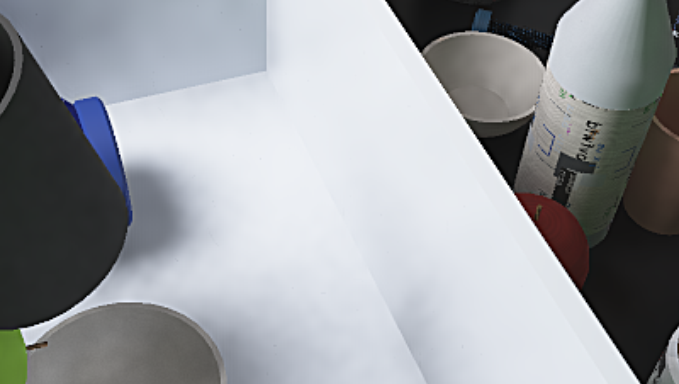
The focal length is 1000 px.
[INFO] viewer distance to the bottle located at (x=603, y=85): 507mm
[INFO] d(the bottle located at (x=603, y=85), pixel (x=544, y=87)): 47mm
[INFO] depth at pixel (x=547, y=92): 543mm
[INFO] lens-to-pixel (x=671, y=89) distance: 599mm
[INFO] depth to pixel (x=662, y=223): 612mm
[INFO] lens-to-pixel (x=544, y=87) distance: 548mm
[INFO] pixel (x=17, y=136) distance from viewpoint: 373mm
